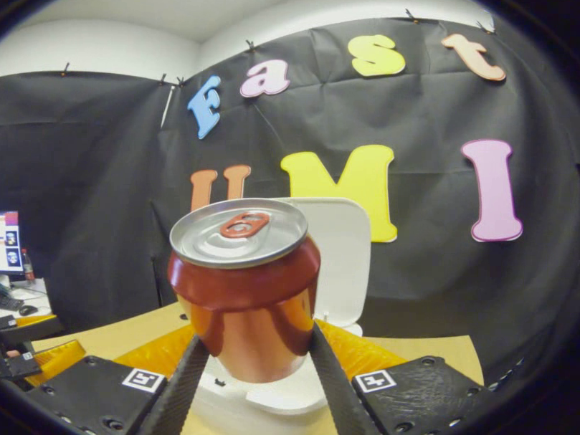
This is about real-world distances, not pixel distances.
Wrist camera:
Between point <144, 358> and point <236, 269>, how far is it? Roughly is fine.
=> 8 cm
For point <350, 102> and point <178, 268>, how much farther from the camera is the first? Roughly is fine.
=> 55 cm
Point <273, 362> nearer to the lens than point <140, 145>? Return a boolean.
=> true
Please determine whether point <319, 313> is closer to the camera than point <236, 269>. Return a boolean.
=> false
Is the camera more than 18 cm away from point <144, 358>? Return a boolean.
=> false
